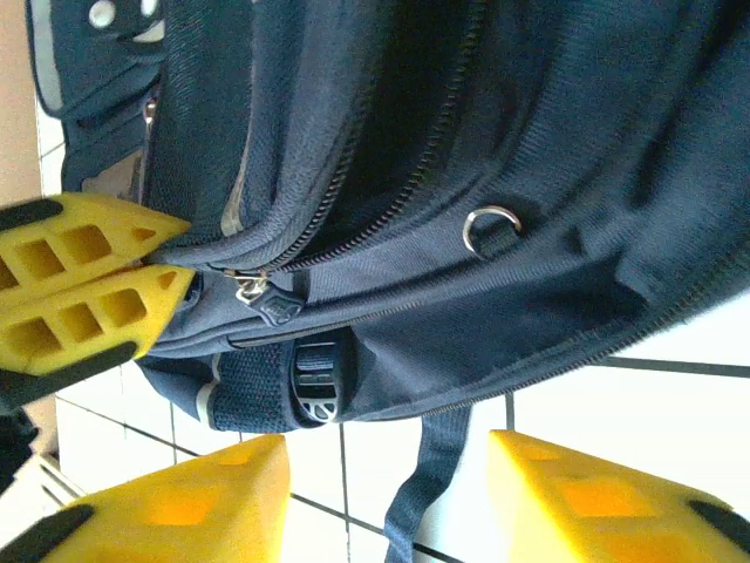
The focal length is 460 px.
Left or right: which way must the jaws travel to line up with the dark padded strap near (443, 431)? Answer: right
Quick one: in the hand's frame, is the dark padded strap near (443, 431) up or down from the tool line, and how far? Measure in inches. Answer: down: 3.2
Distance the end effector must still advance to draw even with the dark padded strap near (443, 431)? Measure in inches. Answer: 3.6
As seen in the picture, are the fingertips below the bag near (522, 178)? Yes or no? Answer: yes
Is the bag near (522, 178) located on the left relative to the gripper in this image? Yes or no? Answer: no
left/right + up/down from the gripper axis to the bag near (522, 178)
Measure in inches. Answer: right: 1.5 and up: 1.6
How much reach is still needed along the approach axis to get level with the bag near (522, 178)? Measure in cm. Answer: 6.2
